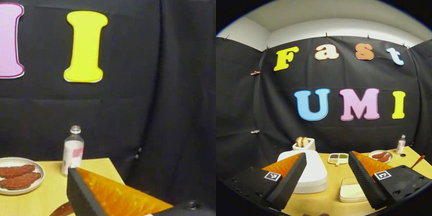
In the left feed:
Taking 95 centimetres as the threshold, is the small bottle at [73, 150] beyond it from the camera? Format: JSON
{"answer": false}
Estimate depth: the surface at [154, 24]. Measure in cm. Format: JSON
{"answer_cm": 99.7}
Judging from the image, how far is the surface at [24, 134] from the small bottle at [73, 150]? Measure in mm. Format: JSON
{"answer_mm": 286}
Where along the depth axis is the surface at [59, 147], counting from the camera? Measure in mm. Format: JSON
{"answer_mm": 952}
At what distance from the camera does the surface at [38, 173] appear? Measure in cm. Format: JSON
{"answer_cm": 67.9}
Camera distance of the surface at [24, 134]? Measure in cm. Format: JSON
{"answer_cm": 86.5}
